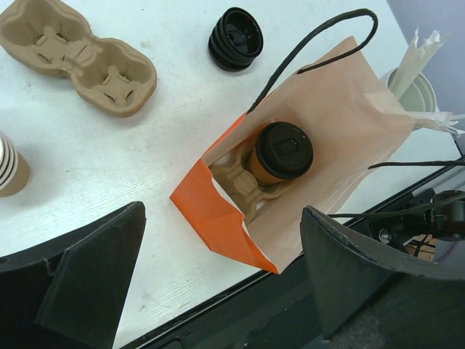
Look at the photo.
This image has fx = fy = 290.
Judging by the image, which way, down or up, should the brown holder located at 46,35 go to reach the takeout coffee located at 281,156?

down

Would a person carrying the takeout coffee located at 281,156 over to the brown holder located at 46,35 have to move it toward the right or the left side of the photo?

left

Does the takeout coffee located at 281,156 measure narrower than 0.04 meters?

no

